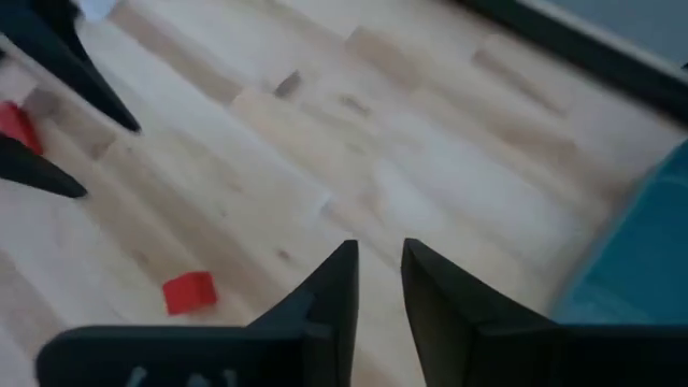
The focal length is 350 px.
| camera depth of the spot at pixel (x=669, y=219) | 28 cm |
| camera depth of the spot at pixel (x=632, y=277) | 27 cm |
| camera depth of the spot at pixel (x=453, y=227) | 30 cm |
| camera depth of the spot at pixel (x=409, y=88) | 34 cm |
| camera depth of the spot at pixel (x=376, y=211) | 32 cm |
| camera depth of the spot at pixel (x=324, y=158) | 34 cm |
